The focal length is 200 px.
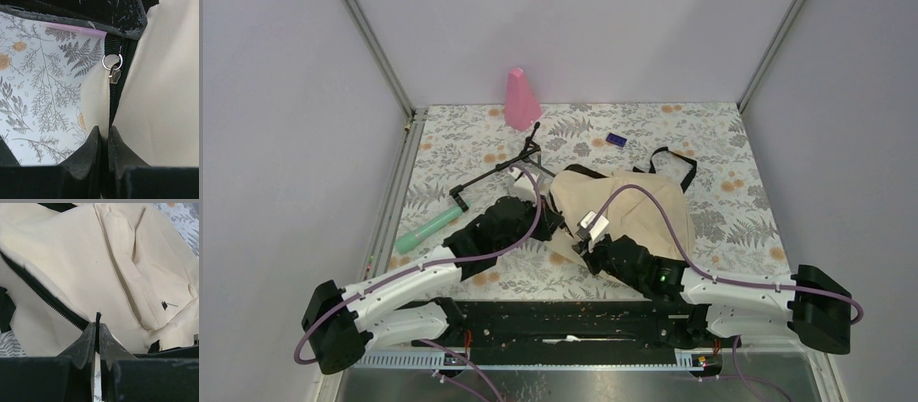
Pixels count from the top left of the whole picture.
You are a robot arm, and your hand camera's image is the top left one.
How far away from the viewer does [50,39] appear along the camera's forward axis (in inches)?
13.48

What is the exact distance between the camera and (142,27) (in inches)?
4.54

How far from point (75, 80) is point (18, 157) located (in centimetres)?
13.5

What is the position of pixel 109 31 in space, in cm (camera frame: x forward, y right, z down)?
(11.2, 0.5, -3.7)

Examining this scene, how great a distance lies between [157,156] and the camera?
18.6cm

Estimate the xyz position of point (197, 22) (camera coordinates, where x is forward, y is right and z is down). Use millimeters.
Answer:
(199, 97, -77)

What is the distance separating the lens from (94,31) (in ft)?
1.094

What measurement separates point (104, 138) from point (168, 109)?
0.325ft

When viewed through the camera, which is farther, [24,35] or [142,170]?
[24,35]

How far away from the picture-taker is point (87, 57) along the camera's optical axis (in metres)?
0.329

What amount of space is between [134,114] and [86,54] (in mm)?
175

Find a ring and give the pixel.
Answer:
(112, 68)

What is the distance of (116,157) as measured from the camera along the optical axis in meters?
0.086

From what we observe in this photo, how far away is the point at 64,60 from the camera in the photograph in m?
0.327

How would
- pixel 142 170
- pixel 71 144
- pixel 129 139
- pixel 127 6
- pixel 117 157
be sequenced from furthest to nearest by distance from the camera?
pixel 71 144 > pixel 129 139 > pixel 127 6 > pixel 117 157 > pixel 142 170

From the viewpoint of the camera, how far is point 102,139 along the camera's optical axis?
0.377 ft

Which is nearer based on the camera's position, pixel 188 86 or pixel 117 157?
pixel 117 157

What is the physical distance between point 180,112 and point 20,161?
0.210 meters
